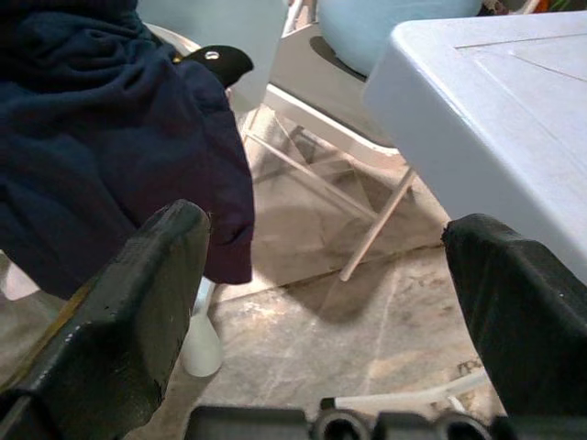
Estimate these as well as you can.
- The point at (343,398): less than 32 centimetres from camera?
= no
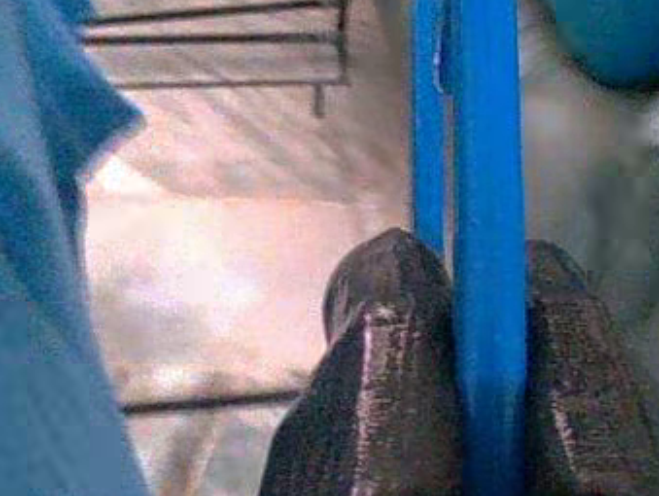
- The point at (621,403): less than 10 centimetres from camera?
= yes
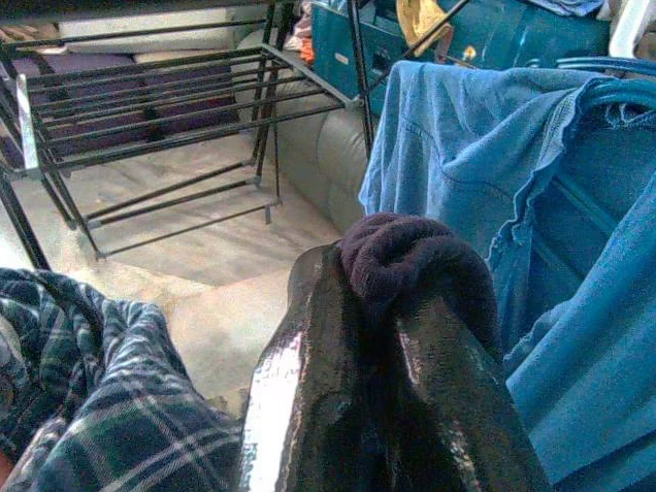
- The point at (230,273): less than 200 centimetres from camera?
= yes
